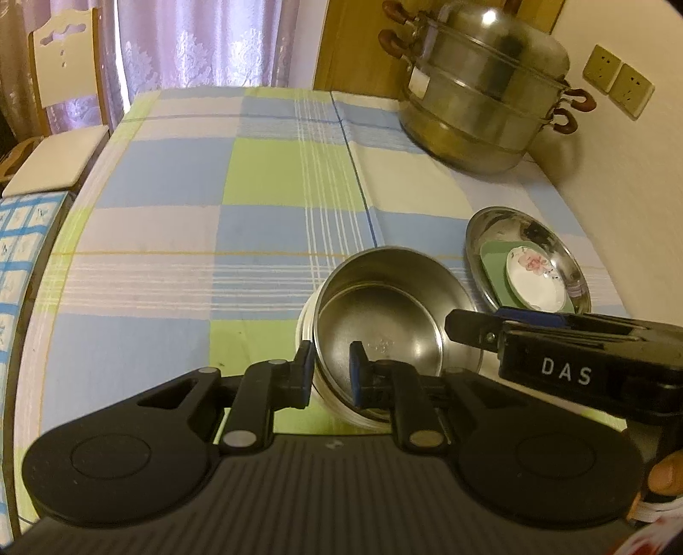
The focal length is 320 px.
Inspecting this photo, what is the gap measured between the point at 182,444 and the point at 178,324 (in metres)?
0.241

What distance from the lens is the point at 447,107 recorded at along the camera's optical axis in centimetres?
41.6

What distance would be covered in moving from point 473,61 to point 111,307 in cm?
53.8

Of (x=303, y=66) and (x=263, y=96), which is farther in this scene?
(x=303, y=66)

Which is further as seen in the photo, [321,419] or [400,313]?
[321,419]

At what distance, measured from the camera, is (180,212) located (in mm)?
336

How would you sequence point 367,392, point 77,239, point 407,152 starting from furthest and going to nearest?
point 407,152
point 77,239
point 367,392

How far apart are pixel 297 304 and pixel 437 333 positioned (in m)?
0.145

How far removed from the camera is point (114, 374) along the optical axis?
22.1cm

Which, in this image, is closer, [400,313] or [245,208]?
[400,313]

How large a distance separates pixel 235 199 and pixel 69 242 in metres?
0.222

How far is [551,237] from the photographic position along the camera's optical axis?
0.402 meters

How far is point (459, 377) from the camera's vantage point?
9.1 centimetres

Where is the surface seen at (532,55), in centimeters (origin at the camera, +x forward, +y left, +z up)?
(31.1, -27.8, 31.5)

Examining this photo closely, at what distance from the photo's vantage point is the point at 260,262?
1.057ft

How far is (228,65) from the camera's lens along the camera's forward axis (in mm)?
1193

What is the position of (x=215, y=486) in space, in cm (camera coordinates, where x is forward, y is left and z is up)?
(4.4, 2.2, -3.7)

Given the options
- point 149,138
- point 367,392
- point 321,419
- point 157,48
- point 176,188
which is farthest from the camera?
point 157,48

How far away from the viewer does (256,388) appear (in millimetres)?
85

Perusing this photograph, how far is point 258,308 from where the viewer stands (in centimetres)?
29.3

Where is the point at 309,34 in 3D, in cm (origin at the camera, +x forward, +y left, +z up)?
(107.0, 13.1, 104.2)

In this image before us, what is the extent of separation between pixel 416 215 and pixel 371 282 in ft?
0.754
